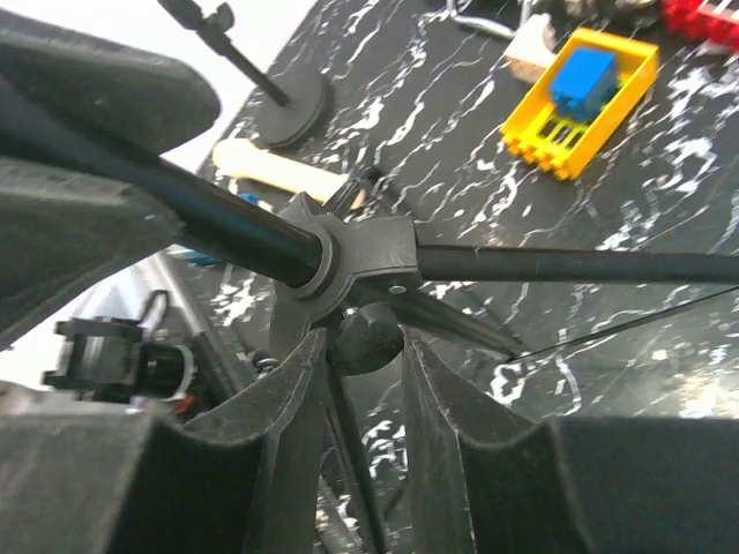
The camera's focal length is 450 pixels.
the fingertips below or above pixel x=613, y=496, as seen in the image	above
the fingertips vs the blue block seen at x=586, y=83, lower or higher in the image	lower
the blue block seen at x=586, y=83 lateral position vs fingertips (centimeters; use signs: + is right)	16.2
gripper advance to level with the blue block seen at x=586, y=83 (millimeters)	247
